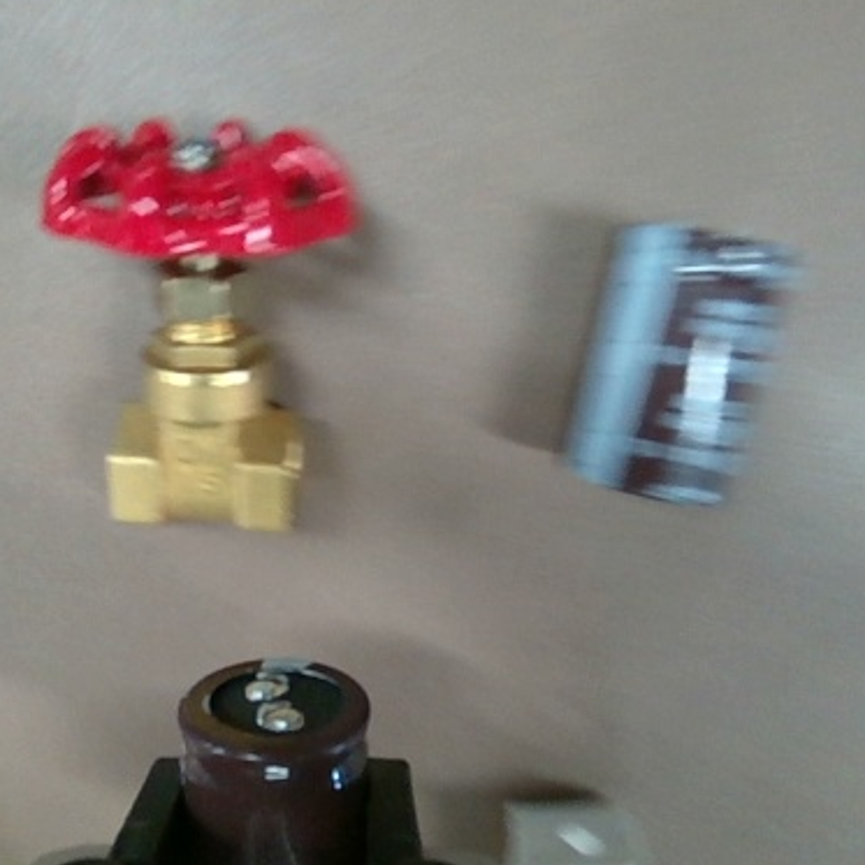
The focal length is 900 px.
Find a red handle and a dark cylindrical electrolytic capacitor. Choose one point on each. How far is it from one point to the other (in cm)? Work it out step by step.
Red handle: pixel (154, 193), depth ≈ 13.4 cm
Dark cylindrical electrolytic capacitor: pixel (272, 727), depth ≈ 13.9 cm
Difference across the image ≈ 8.3 cm
Depth difference = 13.9 - 13.4 = 0.5 cm
Total distance = sqrt(difference across the image^2 + depth difference^2) = sqrt(8.3^2 + 0.5^2) = 8.3 cm
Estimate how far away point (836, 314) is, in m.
0.18
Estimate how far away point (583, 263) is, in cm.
17.7
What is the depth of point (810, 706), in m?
0.20
